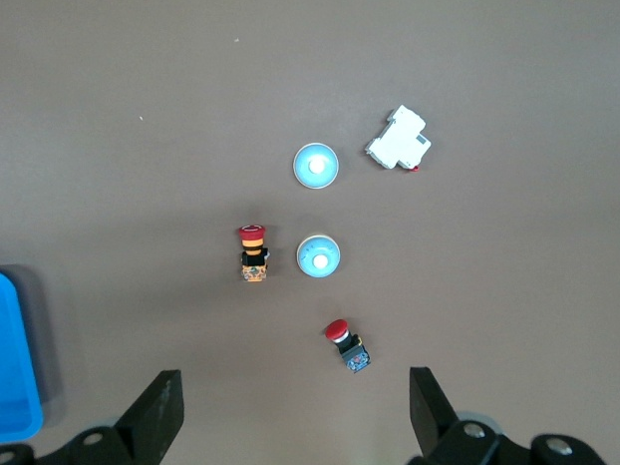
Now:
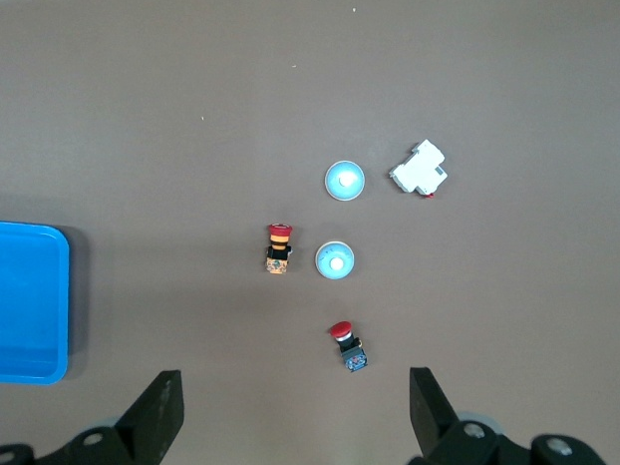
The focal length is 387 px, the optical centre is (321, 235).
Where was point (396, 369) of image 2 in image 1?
[402, 363]
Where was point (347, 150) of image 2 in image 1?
[313, 130]
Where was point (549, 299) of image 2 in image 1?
[558, 262]
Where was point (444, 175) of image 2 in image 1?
[427, 143]
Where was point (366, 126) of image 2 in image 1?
[331, 99]
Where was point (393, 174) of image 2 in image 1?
[369, 150]
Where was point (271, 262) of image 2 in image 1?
[248, 270]
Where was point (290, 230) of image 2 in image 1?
[263, 230]
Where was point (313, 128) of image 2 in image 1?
[271, 110]
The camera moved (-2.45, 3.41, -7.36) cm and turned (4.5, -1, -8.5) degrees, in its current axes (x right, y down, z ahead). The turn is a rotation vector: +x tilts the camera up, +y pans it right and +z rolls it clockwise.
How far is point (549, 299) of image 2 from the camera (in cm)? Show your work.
In image 1: (558, 262)
Lens distortion: small
Corrected for the turn = (558, 262) rotated by (-4.5, 1, 8.5) degrees = (561, 329)
Disparity in y = 329 - 299 = 30 px
Pixels from centre = 329 - 235 = 94 px
Depth = (focal length * move down - pixels from centre * move ahead) / disparity = (387 * 3.41 - 94 * (-7.36)) / 30 = (1319.67 - (-691.84)) / 30 = 2011.51 / 30 = 67.1 cm
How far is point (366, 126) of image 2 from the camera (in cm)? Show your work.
In image 1: (331, 99)
Lens distortion: small
Corrected for the turn = (331, 99) rotated by (-4.5, 1, 8.5) degrees = (355, 135)
Disparity in x = 355 - 366 = -11 px
Pixels from centre = 355 - 321 = 34 px
Depth = (focal length * move right - pixels from centre * move ahead) / disparity = (387 * (-2.45) - 34 * (-7.36)) / (-11) = (-948.15 - (-250.24)) / (-11) = -697.91 / (-11) = 63.4 cm
